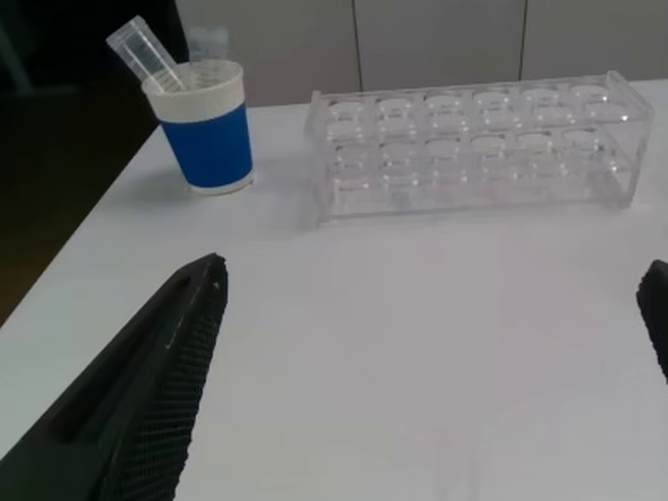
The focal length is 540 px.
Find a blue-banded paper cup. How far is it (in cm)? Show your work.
Location: (200, 114)
Endpoints: (195, 89), (220, 193)
Apparent size = sqrt((220 - 195)^2 + (193 - 89)^2) = 107 px
Physical size: about 8.8 cm
Depth = focal length * physical size / apparent size = 540 * 8.8 / 107 = 44.4 cm
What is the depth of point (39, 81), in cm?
299.6
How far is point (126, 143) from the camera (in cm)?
240.2
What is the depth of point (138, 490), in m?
0.075
